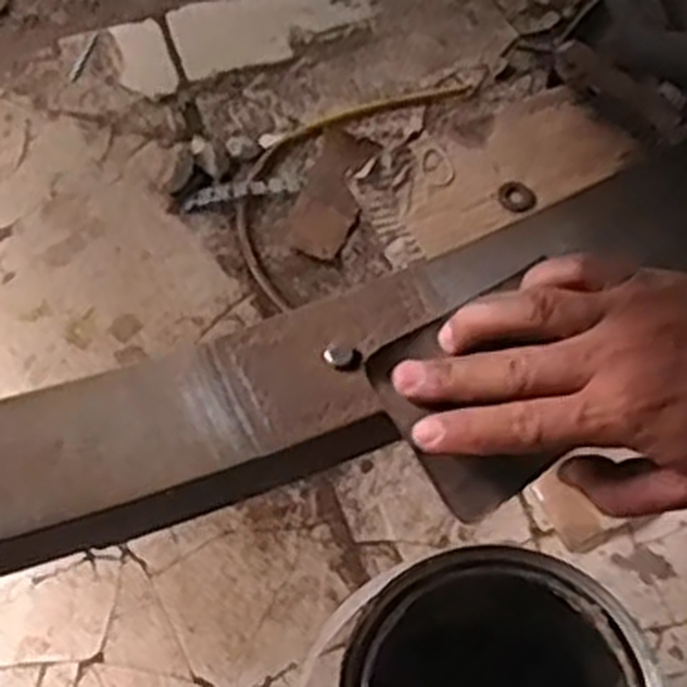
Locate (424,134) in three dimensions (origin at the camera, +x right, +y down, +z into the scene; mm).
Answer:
(64, -166, 841)

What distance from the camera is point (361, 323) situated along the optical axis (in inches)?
18.49

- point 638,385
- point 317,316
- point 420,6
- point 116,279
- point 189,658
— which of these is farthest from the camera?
point 420,6

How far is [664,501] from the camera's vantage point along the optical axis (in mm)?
433

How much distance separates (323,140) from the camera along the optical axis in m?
0.845

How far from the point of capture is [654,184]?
0.501 metres

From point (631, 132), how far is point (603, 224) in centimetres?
37.0

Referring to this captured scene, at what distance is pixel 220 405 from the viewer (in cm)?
43.9

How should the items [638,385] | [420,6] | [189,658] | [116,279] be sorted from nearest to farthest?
[638,385], [189,658], [116,279], [420,6]

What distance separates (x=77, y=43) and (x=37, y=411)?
0.562m

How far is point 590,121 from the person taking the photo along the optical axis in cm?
83.8

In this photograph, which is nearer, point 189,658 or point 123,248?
point 189,658

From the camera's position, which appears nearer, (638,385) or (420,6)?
(638,385)

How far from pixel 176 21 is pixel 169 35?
1.5 centimetres

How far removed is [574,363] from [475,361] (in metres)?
0.040

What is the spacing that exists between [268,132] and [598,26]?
0.287 metres

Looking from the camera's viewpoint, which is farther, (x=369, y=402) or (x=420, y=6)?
(x=420, y=6)

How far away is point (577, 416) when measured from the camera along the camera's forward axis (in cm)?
41.3

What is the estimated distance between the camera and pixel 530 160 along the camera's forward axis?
81.5cm

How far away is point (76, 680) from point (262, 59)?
52.8cm

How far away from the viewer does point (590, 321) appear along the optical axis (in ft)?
1.406

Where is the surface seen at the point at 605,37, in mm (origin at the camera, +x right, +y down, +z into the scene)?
(214, -249, 872)

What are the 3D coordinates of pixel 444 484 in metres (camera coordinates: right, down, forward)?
(0.043, 0.061, 0.443)
